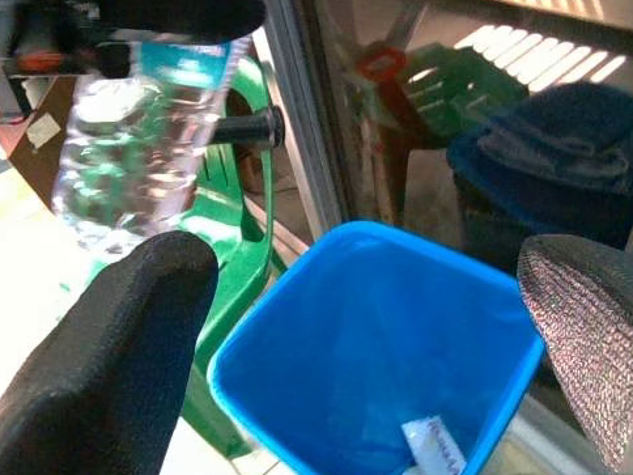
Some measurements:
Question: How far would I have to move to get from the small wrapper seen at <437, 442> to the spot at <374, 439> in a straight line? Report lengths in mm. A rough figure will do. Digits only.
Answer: 102

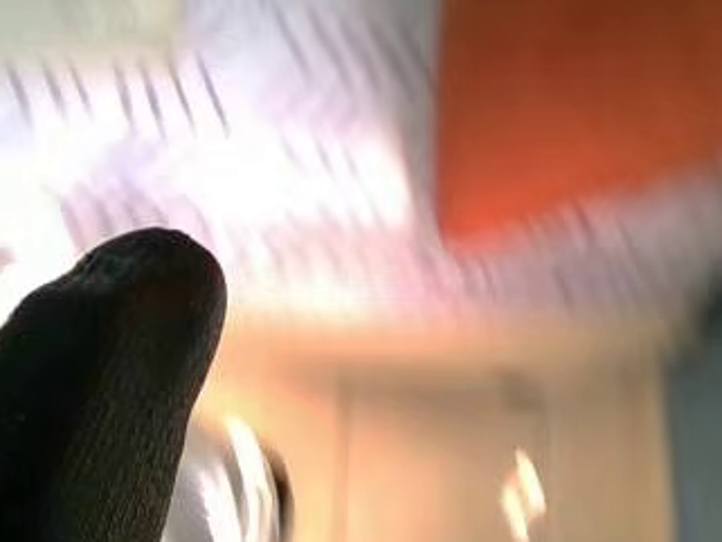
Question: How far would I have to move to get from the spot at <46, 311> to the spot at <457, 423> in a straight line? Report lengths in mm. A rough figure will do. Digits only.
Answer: 814

